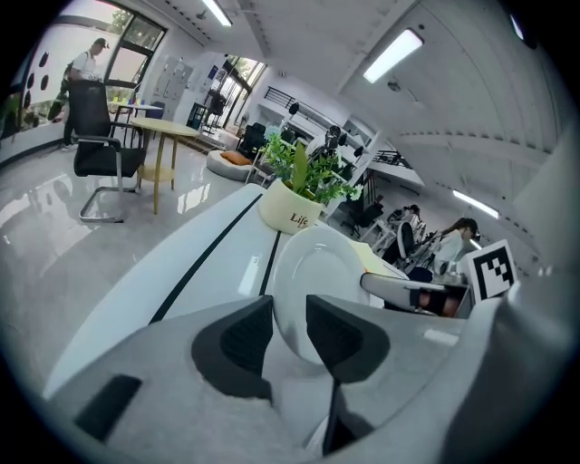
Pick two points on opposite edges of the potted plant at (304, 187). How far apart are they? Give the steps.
Real size ≈ 14.5 cm
Edge pixels: (287, 232), (315, 160)
Size in pixels = √((315 − 287)² + (232 − 160)²) = 77 px
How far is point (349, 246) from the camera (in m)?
0.153
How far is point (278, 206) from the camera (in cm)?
23.8
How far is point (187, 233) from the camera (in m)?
0.145
